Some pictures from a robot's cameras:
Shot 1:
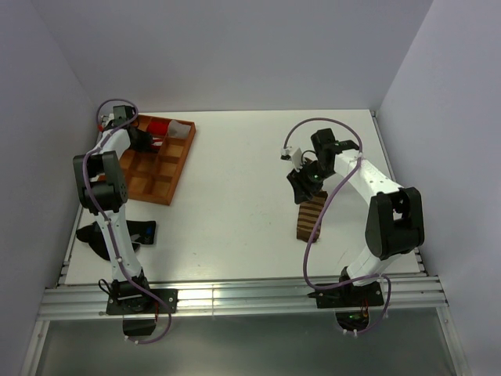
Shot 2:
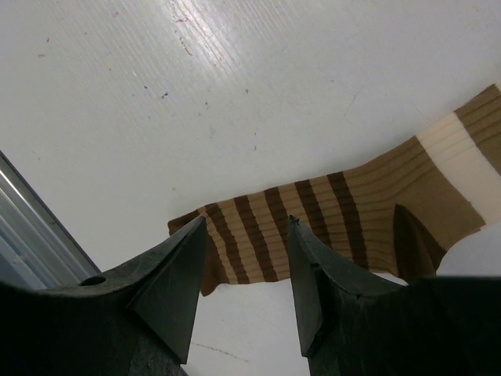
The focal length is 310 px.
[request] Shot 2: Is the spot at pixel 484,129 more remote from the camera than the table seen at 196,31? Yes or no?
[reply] No
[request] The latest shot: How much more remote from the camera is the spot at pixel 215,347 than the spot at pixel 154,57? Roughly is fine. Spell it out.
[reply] Ninety-nine millimetres
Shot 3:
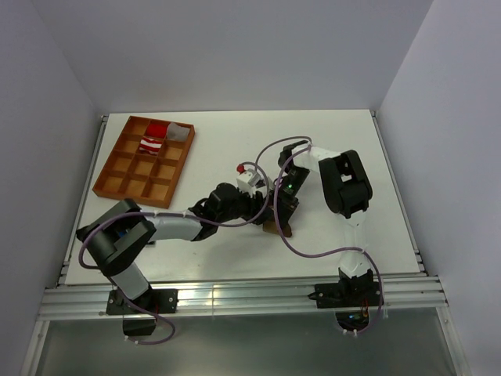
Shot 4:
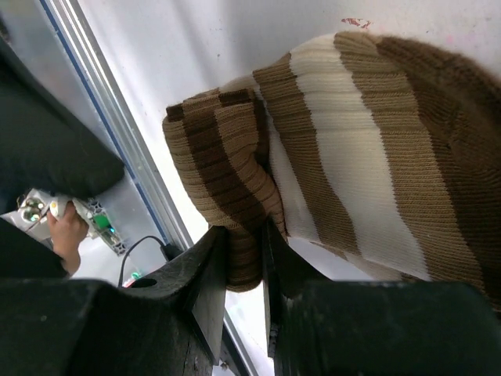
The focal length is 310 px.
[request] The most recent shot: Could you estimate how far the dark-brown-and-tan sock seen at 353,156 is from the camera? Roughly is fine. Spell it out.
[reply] Ninety-six millimetres
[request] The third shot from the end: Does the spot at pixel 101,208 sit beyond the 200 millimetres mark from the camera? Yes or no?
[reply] Yes
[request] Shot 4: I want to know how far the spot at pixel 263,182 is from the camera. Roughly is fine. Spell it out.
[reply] One hundred thirty millimetres
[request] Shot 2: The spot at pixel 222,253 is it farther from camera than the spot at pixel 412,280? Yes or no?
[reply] Yes
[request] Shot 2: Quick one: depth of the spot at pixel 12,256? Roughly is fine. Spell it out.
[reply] Three hundred thirty-seven millimetres
